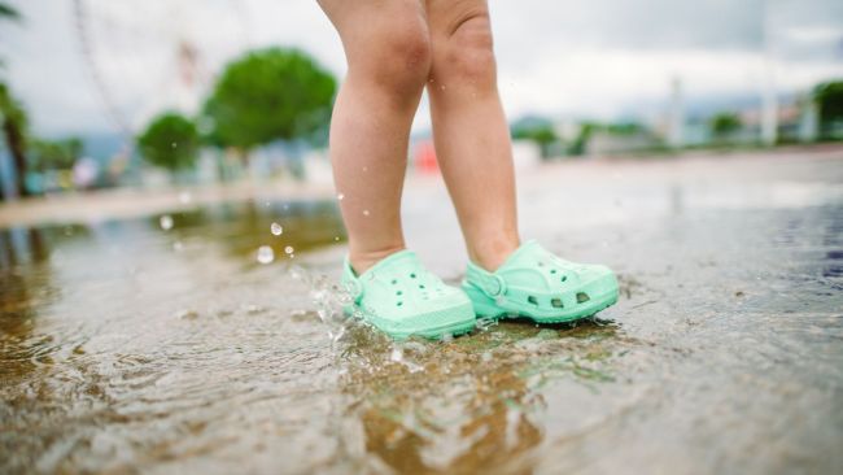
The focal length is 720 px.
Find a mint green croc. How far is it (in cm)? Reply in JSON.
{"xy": [540, 287], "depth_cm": 69.4}
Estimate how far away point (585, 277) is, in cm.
68.5
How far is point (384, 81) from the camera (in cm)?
70.6
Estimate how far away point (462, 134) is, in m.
0.787
